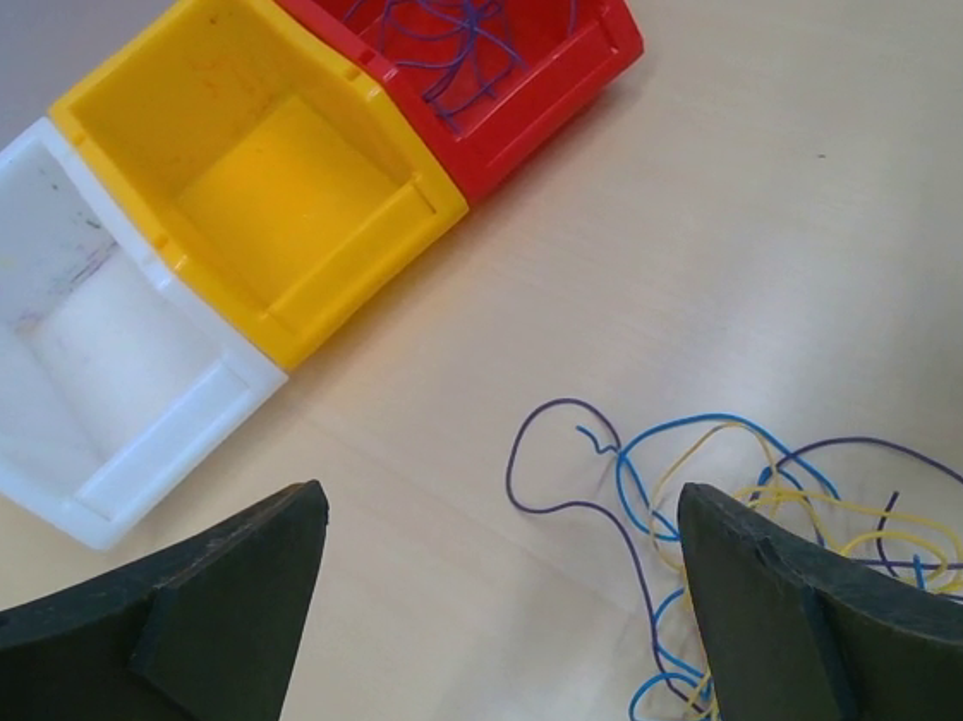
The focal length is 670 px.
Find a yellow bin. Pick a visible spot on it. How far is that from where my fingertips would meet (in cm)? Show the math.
Where the fingertips would meet: at (500, 494), depth ~ 14.9 cm
Yellow bin: at (272, 172), depth ~ 39.7 cm
Forward = object depth - fingertip depth = 39.7 - 14.9 = 24.8 cm
Right of the fingertips ~ -14.5 cm
Down from the fingertips ~ -16.4 cm
Distance = sqrt(forward**2 + right**2 + down**2) = sqrt(24.8**2 + (-14.5)**2 + (-16.4)**2) = 33.1 cm
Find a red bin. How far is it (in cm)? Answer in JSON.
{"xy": [484, 76], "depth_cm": 38.4}
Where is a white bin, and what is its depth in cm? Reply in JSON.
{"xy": [112, 378], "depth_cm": 37.5}
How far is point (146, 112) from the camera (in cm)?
36.3
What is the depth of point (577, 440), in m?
0.312
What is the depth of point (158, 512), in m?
0.347
